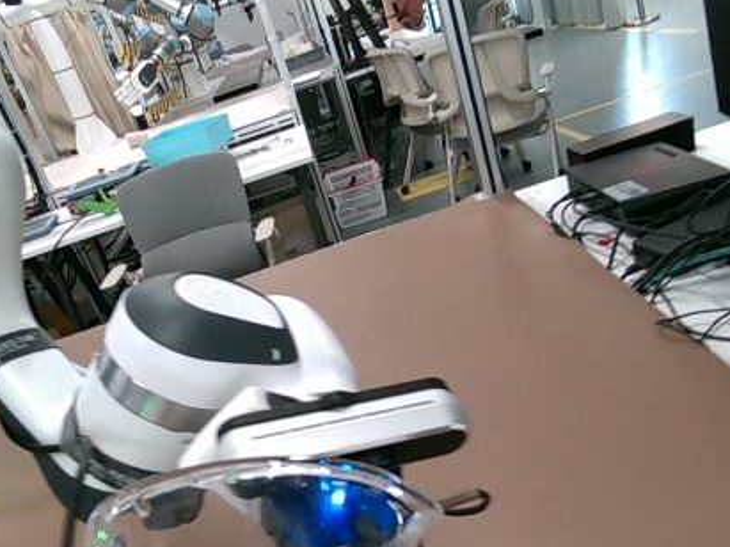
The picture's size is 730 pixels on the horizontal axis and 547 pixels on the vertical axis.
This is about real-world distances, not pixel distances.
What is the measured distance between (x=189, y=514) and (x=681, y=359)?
0.762 meters

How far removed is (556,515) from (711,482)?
0.138 meters

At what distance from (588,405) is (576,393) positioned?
28 millimetres

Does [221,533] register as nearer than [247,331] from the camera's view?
Yes

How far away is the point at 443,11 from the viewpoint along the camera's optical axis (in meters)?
1.356

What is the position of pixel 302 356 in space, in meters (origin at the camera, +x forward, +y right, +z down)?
(0.308, -0.028, 0.038)

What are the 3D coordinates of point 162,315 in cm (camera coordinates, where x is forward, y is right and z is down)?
(30.2, -9.0, 1.9)

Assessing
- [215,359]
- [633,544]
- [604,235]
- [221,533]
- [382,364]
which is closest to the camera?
[221,533]

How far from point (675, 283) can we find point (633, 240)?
0.459ft

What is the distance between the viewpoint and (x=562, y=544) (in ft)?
1.948

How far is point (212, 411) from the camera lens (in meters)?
0.293

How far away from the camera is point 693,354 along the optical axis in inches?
30.98

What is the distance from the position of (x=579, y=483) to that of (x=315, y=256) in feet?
2.882

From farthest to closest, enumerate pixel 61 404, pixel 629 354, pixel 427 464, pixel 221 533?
1. pixel 629 354
2. pixel 427 464
3. pixel 61 404
4. pixel 221 533

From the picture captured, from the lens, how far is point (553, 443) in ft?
2.346

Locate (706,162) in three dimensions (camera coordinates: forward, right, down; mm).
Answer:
(1165, 560, -180)

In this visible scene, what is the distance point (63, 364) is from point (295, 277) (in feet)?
3.083

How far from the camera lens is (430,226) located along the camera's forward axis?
140.2 centimetres

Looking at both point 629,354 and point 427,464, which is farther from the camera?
point 629,354

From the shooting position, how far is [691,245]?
96.8 cm

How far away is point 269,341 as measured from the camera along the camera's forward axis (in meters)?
0.304

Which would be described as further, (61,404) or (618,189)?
(618,189)

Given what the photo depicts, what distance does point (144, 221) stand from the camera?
92.20 inches
